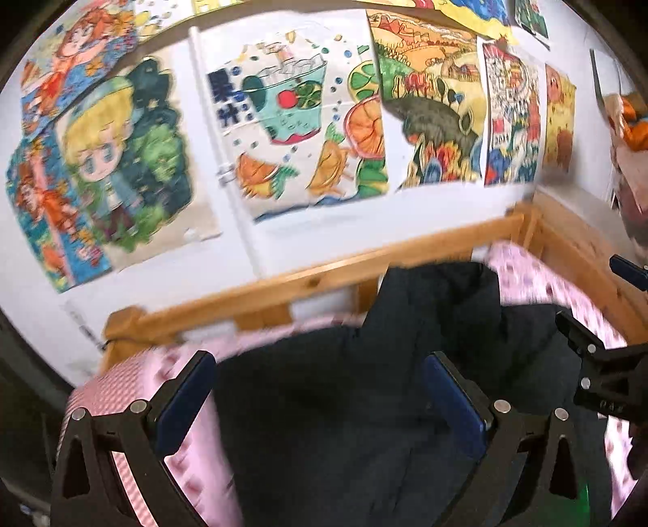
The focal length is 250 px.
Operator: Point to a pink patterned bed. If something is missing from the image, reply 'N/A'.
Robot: x=122, y=389
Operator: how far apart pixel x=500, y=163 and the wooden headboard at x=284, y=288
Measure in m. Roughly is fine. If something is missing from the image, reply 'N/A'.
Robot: 0.58m
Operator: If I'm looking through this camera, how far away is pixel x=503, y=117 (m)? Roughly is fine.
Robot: 0.36m
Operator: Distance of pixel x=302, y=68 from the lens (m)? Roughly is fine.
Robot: 0.27m
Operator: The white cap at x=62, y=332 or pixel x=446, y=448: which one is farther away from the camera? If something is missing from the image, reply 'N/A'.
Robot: N/A
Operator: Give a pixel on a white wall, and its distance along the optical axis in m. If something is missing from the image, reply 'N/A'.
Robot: x=324, y=231, 0.46m
